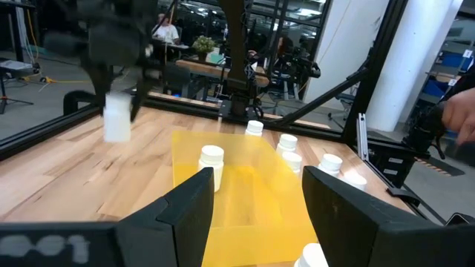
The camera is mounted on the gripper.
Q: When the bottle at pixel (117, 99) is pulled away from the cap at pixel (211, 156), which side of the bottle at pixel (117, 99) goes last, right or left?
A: Right.
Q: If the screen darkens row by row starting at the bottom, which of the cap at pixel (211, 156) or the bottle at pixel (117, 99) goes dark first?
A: The cap.
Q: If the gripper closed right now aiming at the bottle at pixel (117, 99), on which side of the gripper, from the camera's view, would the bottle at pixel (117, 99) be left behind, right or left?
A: Left.
